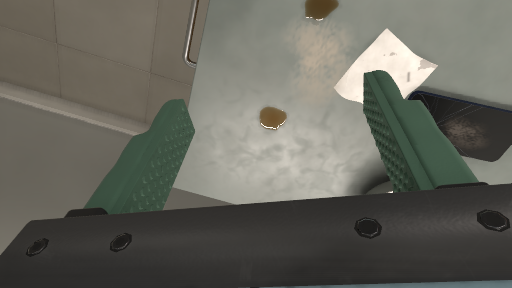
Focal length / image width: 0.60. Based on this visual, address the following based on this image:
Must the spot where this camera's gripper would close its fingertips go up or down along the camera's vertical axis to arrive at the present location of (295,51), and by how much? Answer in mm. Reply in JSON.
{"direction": "up", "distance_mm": 88}

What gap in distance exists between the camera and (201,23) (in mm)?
1239

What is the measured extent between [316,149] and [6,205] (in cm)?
109.4

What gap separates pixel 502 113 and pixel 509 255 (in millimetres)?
425

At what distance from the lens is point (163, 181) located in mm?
122

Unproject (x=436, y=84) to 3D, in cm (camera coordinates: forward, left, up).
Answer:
(37.4, -21.5, 7.1)

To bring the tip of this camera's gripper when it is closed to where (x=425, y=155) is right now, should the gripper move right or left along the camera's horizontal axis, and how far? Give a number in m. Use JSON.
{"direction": "right", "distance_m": 0.039}

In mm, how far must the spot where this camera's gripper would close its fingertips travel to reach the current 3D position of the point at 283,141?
292

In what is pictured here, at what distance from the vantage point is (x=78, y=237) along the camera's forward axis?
0.231ft

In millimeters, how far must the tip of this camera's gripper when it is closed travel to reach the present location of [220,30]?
239

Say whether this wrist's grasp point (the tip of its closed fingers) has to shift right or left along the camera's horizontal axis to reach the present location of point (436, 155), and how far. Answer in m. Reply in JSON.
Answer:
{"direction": "right", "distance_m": 0.042}

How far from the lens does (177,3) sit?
3.943 ft

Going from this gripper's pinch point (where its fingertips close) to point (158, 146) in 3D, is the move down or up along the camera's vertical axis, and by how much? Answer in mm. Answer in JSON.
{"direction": "down", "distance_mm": 20}

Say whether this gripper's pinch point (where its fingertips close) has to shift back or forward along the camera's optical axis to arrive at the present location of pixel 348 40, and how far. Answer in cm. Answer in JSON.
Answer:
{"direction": "forward", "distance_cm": 20.1}

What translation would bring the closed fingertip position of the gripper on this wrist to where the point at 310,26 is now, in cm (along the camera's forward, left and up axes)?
(19.6, -5.2, 11.1)

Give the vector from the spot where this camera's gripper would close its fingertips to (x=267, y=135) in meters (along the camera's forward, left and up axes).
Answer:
(0.286, -0.008, -0.007)

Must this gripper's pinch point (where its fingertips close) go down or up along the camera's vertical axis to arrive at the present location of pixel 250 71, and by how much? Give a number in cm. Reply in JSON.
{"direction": "up", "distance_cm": 6.9}

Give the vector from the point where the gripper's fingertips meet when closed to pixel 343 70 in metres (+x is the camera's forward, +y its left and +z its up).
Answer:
(0.222, -0.096, 0.068)

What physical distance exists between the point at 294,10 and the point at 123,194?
299mm

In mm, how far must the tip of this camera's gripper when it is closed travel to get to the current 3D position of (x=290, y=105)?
260
